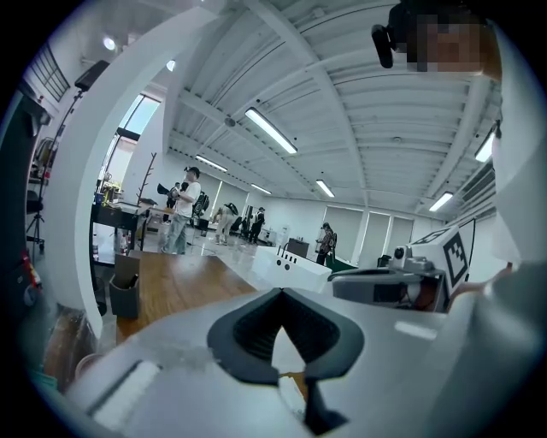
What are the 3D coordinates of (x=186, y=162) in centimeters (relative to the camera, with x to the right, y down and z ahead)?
(-358.0, -239.4, 428.6)

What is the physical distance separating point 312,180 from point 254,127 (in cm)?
231.1

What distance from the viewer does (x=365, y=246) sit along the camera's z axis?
3.79 metres

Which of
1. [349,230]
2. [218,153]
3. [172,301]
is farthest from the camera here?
[349,230]

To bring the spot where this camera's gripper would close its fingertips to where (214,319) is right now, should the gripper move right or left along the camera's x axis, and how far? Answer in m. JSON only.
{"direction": "left", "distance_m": 0.043}

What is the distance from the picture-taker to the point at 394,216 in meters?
3.37

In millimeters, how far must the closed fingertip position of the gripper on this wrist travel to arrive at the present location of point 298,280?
2075

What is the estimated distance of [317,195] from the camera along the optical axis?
14.028 ft

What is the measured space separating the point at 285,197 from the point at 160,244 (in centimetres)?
411.2

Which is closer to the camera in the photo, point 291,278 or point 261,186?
point 291,278

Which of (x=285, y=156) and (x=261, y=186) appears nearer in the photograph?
(x=285, y=156)

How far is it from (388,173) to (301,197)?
114.54 inches

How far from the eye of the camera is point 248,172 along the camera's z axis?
4.44 m

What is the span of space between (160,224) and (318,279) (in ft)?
16.16

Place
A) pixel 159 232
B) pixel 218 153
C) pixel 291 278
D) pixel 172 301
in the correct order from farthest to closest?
1. pixel 218 153
2. pixel 159 232
3. pixel 291 278
4. pixel 172 301

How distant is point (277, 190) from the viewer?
15.250 feet

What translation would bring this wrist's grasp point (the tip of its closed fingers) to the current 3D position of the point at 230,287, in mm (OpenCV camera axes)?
(-237, 271, 473)

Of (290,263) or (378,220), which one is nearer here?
(290,263)

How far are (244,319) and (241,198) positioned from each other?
4.79 m

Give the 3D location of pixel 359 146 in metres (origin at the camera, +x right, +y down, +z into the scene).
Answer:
(1.487, -1.351, 1.890)

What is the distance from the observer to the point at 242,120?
82.07 inches

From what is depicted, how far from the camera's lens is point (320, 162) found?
9.209 feet

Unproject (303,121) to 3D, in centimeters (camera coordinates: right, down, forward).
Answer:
(44.9, -165.3, 177.5)

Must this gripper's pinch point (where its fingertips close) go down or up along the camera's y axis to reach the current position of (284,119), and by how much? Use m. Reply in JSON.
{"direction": "up", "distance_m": 1.783}

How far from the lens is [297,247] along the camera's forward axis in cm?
461.6

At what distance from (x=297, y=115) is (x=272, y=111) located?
423 millimetres

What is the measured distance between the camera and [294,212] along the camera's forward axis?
15.152ft
